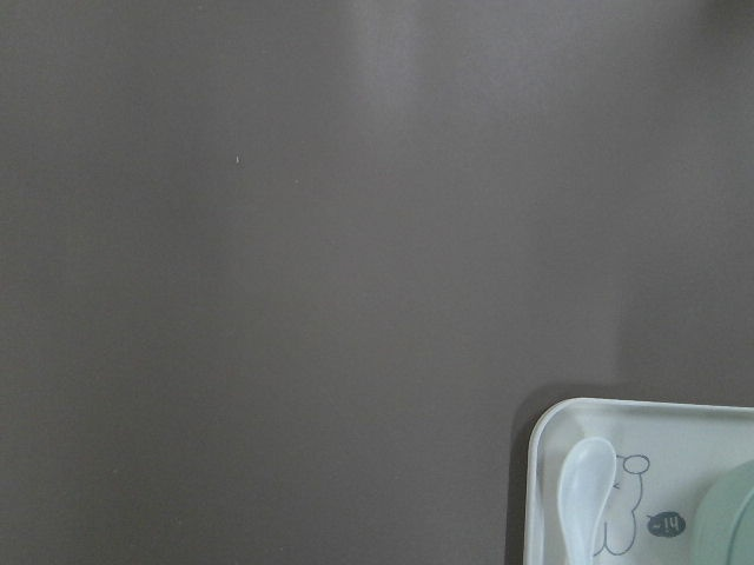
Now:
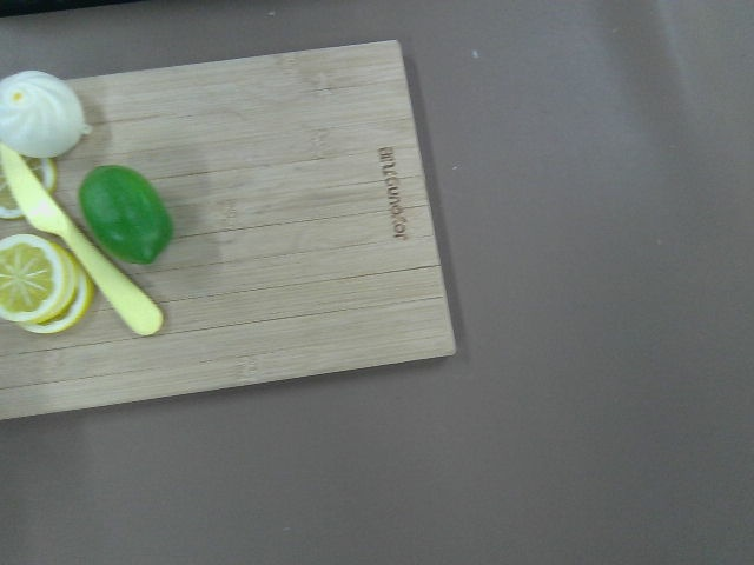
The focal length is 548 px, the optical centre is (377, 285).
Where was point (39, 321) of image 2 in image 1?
out of view
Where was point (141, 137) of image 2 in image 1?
out of view
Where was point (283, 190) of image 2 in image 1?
out of view
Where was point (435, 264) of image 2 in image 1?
out of view
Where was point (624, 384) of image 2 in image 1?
[128, 324]
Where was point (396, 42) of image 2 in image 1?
out of view
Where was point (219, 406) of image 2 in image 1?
out of view
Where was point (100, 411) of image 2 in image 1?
out of view
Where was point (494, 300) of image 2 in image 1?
out of view
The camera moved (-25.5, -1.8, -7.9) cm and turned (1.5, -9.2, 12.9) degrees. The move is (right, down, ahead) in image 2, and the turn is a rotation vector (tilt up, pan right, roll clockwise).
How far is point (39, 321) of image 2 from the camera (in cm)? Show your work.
Match in image 1: out of view, so can't triangulate
Depth by eye: about 36.6 cm
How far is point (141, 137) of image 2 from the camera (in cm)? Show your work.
Match in image 1: out of view, so can't triangulate
Depth by eye: about 39.6 cm
